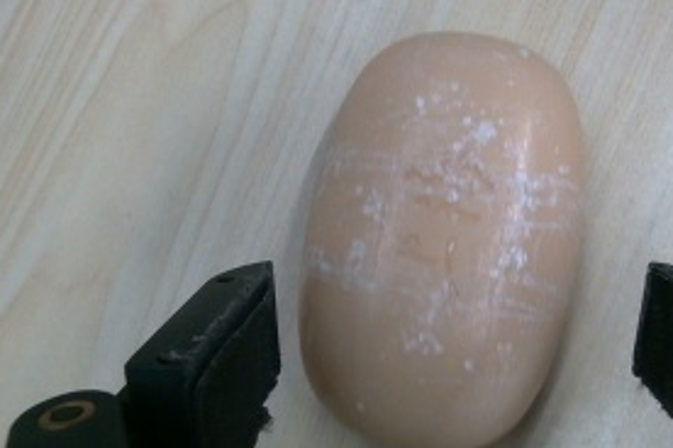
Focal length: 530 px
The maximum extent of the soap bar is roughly nine centimetres.
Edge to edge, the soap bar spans six centimetres.
